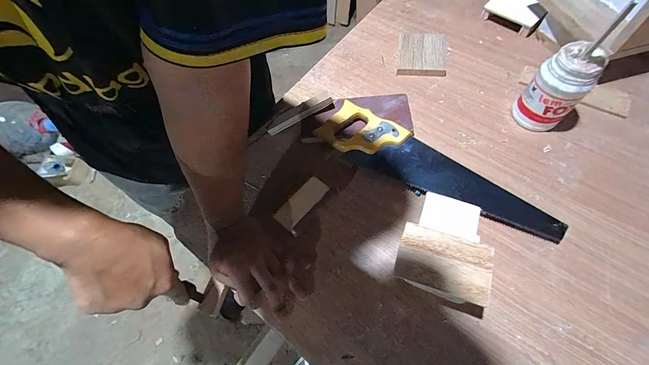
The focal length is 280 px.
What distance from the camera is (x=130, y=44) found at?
0.245 metres

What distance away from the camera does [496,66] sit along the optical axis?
58.7 cm

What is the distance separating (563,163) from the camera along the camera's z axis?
0.486m

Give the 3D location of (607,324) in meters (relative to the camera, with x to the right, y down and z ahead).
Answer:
(0.384, 0.193, 0.385)

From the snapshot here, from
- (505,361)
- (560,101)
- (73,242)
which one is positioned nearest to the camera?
(73,242)

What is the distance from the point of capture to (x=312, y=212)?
0.481 metres

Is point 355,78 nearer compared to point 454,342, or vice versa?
point 454,342

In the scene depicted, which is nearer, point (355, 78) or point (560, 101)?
point (560, 101)

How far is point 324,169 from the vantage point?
51.2 centimetres

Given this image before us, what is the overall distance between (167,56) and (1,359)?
64.14 inches

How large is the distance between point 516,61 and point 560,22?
9.7 cm

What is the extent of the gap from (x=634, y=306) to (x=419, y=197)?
1.042ft

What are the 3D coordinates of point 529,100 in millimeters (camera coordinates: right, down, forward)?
(344, -138, 476)

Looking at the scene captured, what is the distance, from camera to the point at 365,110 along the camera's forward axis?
20.31 inches

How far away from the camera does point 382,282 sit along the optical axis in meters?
0.424

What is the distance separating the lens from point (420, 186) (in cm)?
46.9

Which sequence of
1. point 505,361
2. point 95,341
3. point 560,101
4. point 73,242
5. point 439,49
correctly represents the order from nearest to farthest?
point 73,242 < point 505,361 < point 560,101 < point 439,49 < point 95,341

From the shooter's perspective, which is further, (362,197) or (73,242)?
(362,197)

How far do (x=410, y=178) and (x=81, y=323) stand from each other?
139.7 centimetres

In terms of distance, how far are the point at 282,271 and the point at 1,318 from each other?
1.510 meters

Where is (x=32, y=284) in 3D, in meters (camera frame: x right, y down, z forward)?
(-1.249, 0.436, 1.212)

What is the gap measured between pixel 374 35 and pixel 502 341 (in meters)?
0.627

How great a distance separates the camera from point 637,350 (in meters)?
0.369
